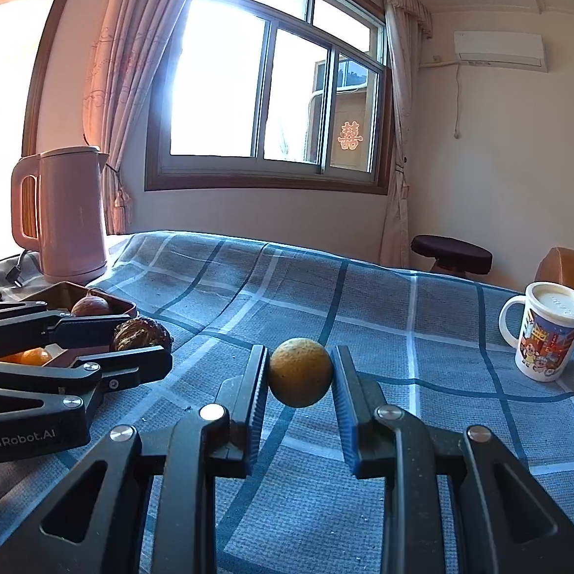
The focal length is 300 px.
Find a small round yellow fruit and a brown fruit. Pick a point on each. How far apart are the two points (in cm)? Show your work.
Small round yellow fruit: pixel (300, 364), depth ≈ 10.4 cm
Brown fruit: pixel (92, 304), depth ≈ 26.0 cm
Difference across the image ≈ 21.2 cm
Depth difference = 26.0 − 10.4 = 15.6 cm
Distance = √(difference across the image² + depth difference²) = √(21.2² + 15.6²) = 26.3 cm
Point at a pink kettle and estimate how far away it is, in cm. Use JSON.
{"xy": [71, 222], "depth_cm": 39.4}
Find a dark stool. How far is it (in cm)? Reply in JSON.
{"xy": [458, 258], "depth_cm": 176.4}
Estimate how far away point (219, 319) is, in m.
0.358
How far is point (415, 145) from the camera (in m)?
2.324
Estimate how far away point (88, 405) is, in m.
0.087
